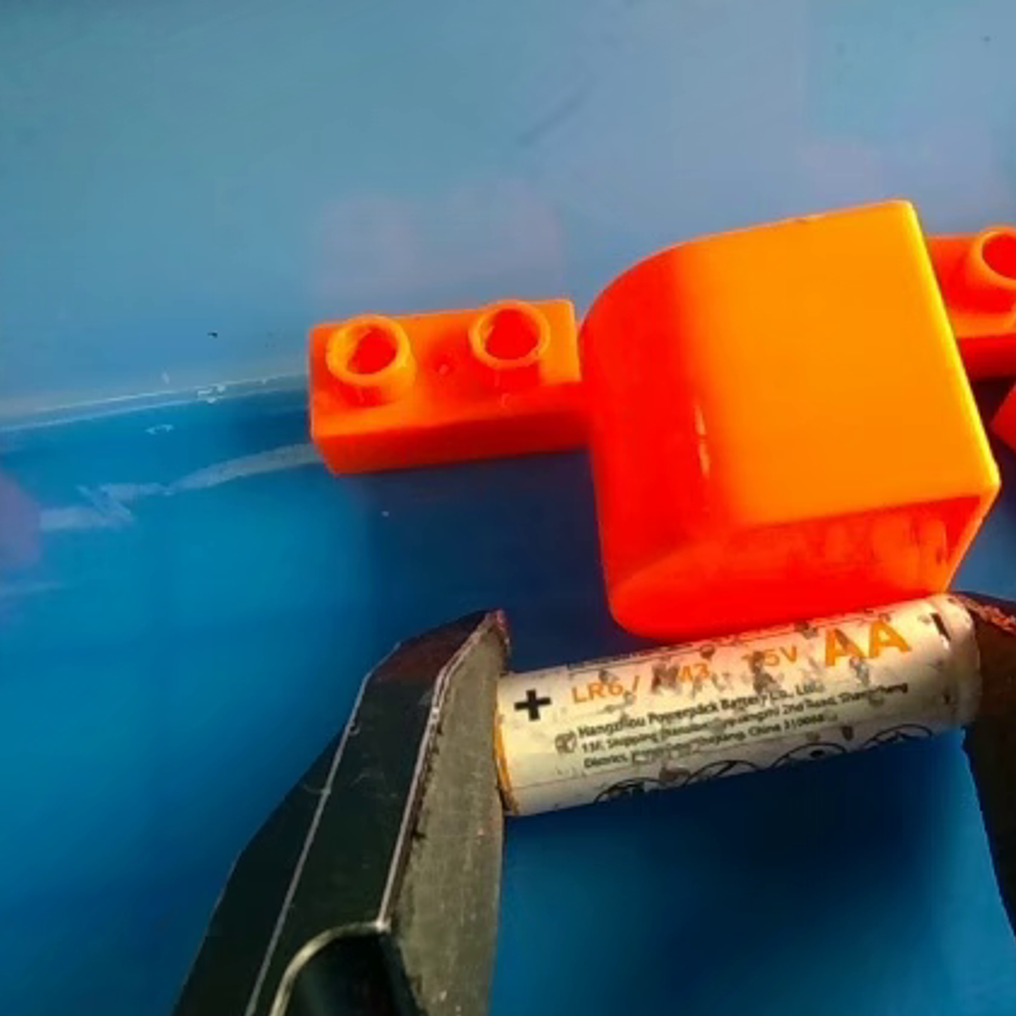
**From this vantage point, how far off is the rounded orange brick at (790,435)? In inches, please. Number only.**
3.1

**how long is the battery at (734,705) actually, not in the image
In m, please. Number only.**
0.047

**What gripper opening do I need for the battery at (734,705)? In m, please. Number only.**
0.013

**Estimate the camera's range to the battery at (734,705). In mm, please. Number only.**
90

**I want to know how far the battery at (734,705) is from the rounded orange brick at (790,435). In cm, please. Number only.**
2.6

